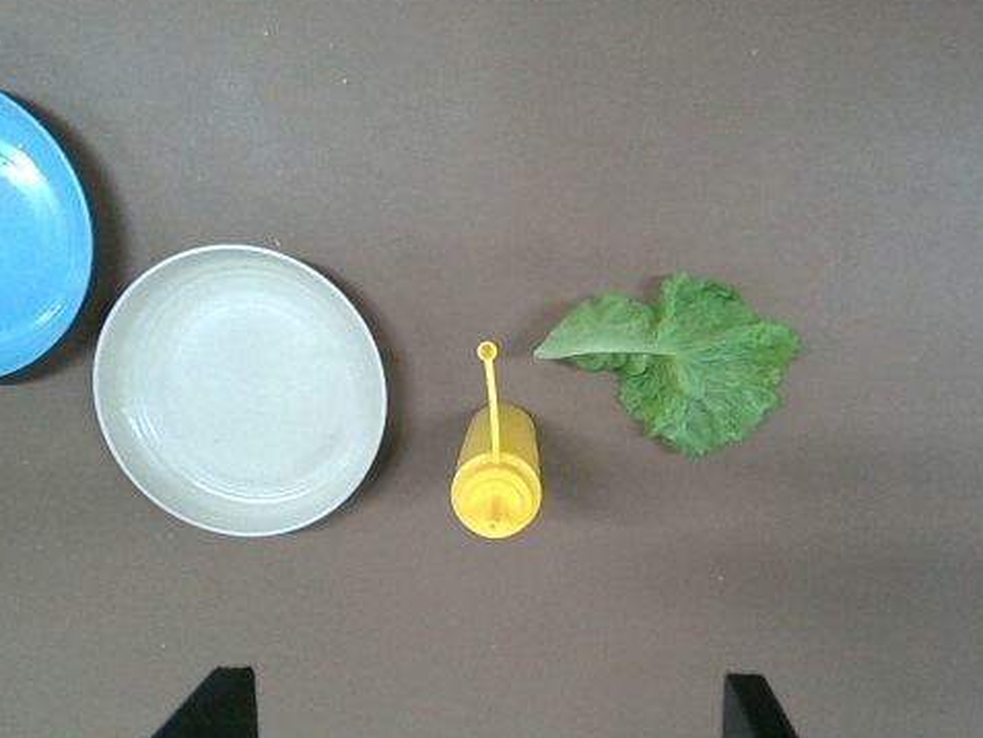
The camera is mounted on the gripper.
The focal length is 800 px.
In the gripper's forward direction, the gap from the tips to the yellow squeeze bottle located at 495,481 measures 24.7 centimeters.
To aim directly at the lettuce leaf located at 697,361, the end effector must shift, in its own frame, up.
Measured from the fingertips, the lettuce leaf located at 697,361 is 39.2 centimeters away.
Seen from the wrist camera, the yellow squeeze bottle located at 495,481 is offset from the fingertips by 1.5 centimeters left.
